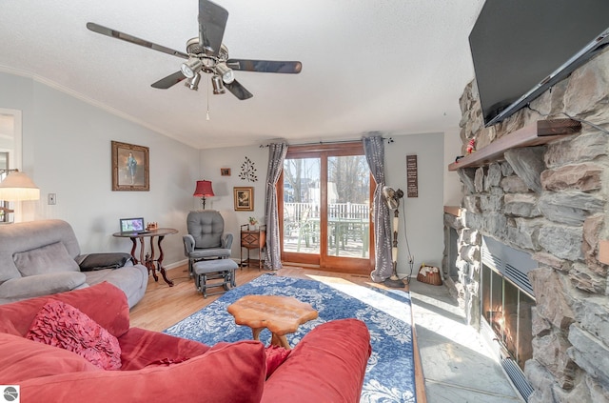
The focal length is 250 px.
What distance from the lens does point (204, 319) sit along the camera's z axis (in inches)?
99.3

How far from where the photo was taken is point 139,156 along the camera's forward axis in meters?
3.92

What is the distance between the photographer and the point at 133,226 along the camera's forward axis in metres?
3.64

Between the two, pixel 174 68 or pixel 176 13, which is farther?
pixel 174 68

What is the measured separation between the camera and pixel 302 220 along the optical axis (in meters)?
4.56

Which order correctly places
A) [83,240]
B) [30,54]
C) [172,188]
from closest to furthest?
[30,54], [83,240], [172,188]

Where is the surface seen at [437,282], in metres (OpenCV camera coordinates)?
(1.83, 1.12, 3.51)

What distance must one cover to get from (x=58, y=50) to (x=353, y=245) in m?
4.17

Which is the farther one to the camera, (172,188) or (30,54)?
(172,188)

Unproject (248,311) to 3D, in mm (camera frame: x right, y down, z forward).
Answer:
(-397, 780, 1809)

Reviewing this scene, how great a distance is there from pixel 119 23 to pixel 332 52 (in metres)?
1.60

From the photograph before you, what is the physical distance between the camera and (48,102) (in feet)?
9.55

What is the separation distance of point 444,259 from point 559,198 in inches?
110

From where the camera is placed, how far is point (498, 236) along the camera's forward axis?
179cm

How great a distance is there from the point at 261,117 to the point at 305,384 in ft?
10.7

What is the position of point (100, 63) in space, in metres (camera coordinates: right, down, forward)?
(-1.95, -1.32, 2.43)

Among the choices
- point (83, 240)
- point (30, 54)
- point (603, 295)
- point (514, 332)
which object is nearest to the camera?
point (603, 295)

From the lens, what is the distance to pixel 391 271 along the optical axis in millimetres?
3799

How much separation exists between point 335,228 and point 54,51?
154 inches

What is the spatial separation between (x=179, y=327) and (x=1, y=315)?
1.50 metres

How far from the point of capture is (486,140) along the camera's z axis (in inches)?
73.5

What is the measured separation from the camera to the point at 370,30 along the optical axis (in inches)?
70.2

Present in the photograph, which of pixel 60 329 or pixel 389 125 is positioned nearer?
pixel 60 329
